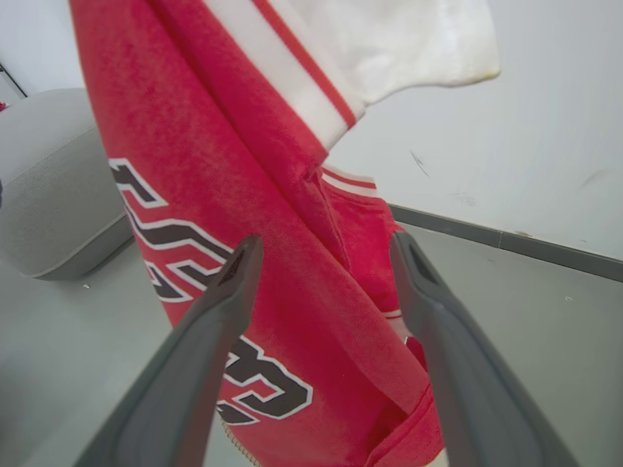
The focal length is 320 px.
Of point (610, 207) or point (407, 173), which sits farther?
point (407, 173)

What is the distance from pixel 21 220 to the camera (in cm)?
67.6

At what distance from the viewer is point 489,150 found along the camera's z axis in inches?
19.30

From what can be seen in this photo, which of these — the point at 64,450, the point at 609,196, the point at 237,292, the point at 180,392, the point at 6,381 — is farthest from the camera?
the point at 6,381

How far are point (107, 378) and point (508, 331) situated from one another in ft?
2.455

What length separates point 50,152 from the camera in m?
0.690

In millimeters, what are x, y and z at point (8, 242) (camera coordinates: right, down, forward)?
(-672, 20, 676)

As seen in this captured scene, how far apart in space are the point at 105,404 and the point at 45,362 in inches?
9.84

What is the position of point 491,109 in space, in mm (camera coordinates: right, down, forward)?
(256, -176, 447)

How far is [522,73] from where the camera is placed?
391 millimetres

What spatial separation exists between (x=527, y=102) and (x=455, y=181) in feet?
0.597

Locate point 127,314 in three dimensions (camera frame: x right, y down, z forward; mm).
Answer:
(-430, 189, 736)

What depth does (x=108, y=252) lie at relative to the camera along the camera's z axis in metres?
0.849

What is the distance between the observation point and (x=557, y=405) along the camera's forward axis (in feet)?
1.404

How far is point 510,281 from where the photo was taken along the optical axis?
1.931 ft

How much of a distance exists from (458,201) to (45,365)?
3.102ft

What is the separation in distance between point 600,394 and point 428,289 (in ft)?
1.769

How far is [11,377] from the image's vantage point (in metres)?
0.686

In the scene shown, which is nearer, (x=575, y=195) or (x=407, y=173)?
(x=575, y=195)

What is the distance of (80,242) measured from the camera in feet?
2.525

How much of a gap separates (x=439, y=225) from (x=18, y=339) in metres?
1.062

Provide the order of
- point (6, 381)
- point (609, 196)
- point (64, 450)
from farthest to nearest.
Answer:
point (6, 381)
point (64, 450)
point (609, 196)

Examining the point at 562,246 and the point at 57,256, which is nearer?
the point at 562,246
